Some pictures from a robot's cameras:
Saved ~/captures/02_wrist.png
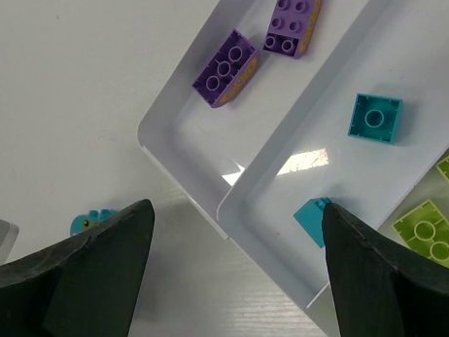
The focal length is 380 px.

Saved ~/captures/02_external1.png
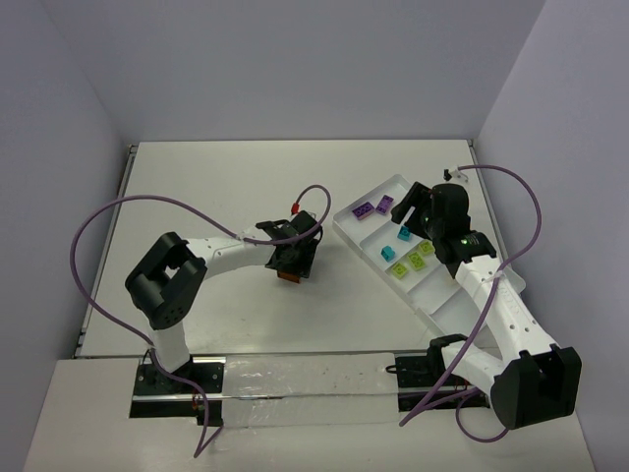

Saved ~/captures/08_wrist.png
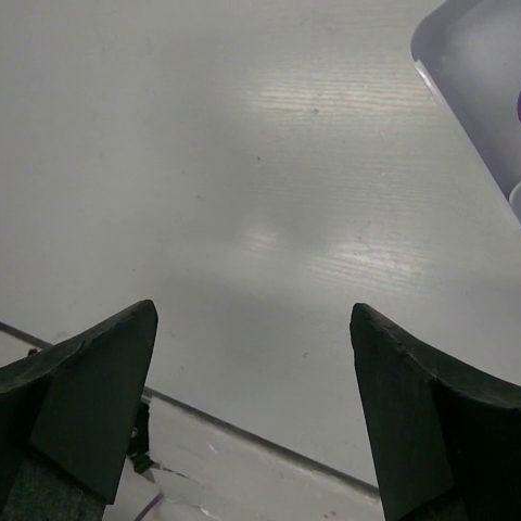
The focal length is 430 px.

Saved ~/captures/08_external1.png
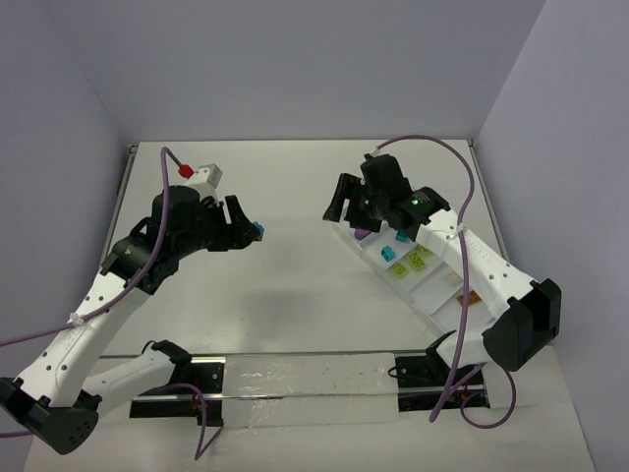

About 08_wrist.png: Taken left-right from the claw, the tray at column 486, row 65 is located 0.140 m right.
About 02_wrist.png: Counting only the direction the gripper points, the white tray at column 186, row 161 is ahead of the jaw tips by 0.152 m.
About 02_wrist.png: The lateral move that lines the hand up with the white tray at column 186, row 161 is 0.056 m left.
